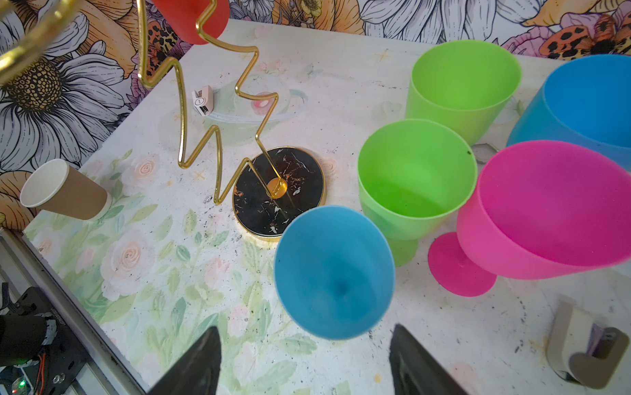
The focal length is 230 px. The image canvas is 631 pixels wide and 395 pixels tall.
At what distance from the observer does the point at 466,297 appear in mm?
276

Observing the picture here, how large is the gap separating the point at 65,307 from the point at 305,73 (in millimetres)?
597

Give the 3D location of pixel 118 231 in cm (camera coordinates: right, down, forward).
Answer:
(-36.9, 5.9, 41.1)

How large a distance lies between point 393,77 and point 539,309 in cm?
39.1

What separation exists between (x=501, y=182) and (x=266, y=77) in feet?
1.59

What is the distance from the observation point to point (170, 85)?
0.58 m

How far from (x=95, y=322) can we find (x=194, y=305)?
0.593 feet

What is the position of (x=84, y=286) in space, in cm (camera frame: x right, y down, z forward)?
(-40.1, 14.4, 37.3)

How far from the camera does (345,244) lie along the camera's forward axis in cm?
20.6

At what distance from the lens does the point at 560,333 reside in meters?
0.24

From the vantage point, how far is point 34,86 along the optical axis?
1.488ft

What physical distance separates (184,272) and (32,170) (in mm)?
473

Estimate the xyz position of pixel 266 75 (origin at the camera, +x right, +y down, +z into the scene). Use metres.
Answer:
(-0.113, -0.256, 0.527)

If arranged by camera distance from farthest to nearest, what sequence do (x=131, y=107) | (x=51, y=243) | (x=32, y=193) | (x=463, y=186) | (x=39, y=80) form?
1. (x=131, y=107)
2. (x=39, y=80)
3. (x=51, y=243)
4. (x=32, y=193)
5. (x=463, y=186)

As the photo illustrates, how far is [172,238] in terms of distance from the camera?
0.38 meters

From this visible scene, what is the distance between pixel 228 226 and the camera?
1.224 feet

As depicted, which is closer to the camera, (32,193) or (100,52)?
(32,193)

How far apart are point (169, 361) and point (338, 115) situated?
1.473ft

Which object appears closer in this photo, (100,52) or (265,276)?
(265,276)

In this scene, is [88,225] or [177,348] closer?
[177,348]

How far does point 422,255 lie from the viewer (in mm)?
305

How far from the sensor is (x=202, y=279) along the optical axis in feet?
1.12

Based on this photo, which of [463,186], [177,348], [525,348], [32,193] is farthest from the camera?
[32,193]
